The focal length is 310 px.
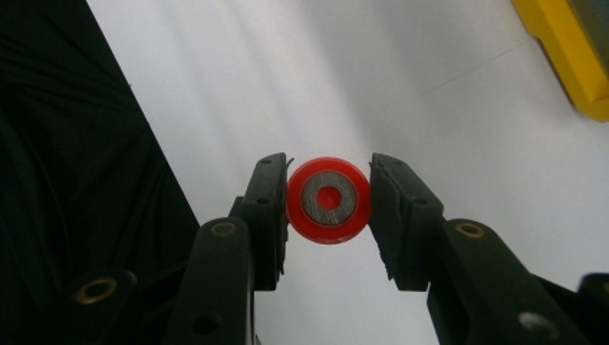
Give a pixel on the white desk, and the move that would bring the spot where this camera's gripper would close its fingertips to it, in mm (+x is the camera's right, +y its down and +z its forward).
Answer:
(302, 86), offset (-10, -78, 140)

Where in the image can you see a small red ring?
[329,200]

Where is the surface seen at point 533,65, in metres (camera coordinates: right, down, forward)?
(0.174, -0.082, 0.233)

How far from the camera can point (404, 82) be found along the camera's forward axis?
244 mm

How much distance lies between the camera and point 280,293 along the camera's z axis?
264mm

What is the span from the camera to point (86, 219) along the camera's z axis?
33.1cm

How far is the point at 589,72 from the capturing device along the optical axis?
20.8 cm

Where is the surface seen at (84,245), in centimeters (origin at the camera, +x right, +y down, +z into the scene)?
(-23.4, 7.7, 33.1)

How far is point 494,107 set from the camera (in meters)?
0.24

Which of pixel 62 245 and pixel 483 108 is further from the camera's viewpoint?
pixel 62 245

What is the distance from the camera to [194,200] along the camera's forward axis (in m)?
0.27

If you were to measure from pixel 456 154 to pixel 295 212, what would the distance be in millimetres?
196

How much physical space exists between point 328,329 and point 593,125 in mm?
260

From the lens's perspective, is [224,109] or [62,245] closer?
[224,109]

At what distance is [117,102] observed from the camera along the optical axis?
13.23 inches

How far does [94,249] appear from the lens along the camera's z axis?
1.099 feet

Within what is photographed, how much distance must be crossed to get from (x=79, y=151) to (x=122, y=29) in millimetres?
148

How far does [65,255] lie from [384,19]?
1.233 ft

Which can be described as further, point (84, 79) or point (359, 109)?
point (84, 79)
